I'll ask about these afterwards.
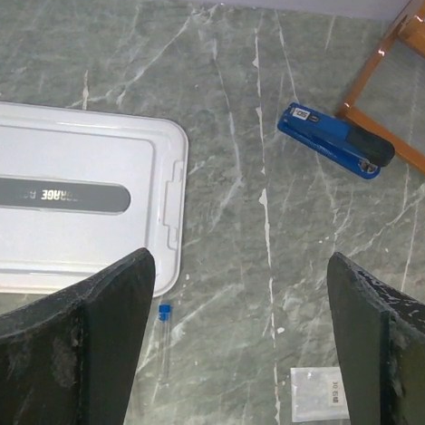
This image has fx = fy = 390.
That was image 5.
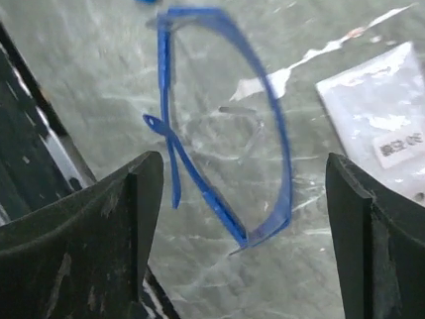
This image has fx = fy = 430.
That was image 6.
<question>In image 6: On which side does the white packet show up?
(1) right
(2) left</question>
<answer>1</answer>
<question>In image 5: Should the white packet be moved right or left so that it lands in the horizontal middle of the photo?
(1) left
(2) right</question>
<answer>1</answer>
